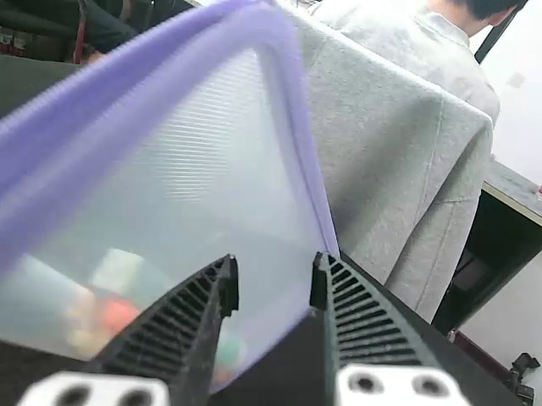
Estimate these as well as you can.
<question>please estimate depth for the surface at (423, 189)</question>
<answer>around 523 millimetres</answer>
<question>Tell me how far into the scene the surface at (450, 135) sits, measured from the camera.</question>
<answer>around 509 millimetres</answer>
<question>Q: distance between the surface at (423, 189) and the surface at (436, 24)?</question>
<answer>around 306 millimetres</answer>
<question>So which is further, the surface at (482, 299) or the surface at (447, 258)?</question>
<answer>the surface at (482, 299)</answer>
